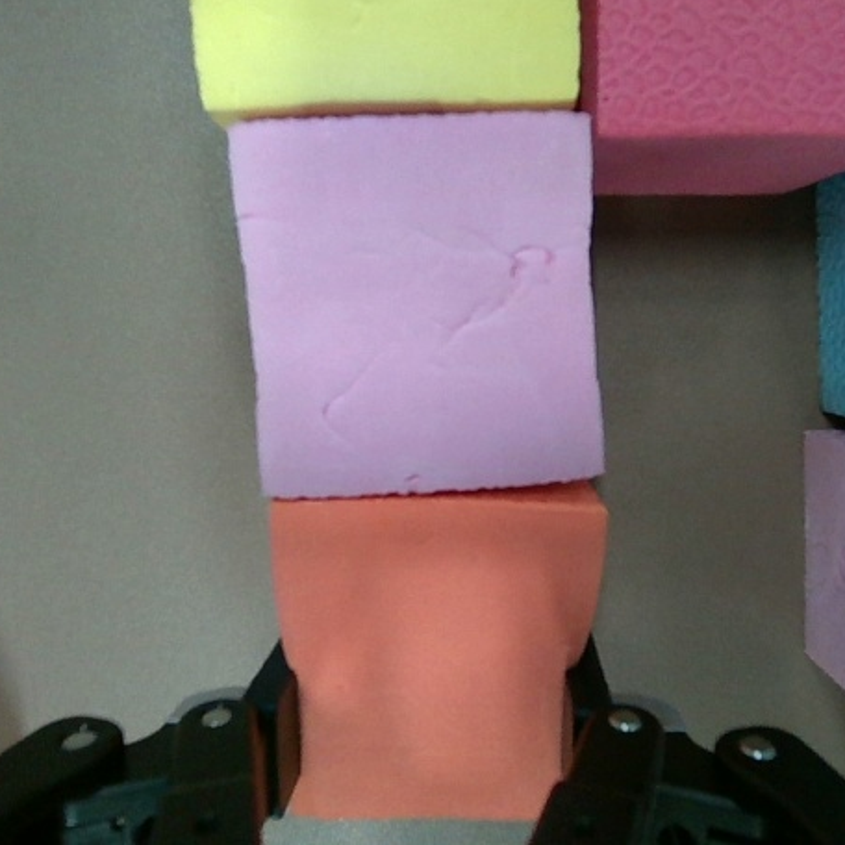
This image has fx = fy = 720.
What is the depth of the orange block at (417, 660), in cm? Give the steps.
Real size ≈ 5.4 cm
Edges: (291, 668), (580, 650)
Size in pixels = sqrt((580 - 291)^2 + (668 - 650)^2) = 290 px
Distance = focal length * real size / size in pixels = 720 * 5.4 / 290 = 13.4 cm
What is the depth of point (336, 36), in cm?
11.5
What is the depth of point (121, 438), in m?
0.181
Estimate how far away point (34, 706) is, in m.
0.189
